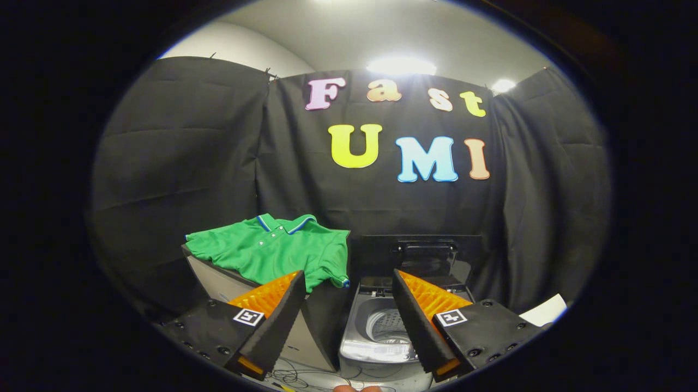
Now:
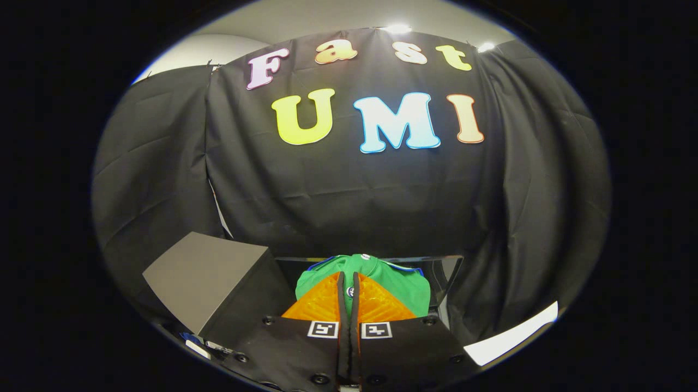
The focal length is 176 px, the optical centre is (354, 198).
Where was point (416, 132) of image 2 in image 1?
[440, 168]
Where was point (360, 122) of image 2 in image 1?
[400, 156]
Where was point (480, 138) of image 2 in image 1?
[486, 175]
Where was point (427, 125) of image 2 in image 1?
[449, 163]
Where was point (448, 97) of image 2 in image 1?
[465, 141]
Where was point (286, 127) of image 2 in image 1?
[338, 150]
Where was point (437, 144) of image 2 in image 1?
[455, 178]
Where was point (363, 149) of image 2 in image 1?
[400, 178]
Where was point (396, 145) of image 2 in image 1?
[425, 177]
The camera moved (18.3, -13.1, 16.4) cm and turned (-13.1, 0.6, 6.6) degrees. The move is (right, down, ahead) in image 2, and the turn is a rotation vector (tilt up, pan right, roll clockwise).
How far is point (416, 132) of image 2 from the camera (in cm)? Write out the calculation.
Same point in image 1: (440, 168)
Lens distortion: too large to triangulate
Depth by eye ≈ 68.9 cm
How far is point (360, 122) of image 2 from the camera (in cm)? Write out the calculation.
Same point in image 1: (400, 156)
Lens distortion: too large to triangulate
Depth by eye ≈ 71.9 cm
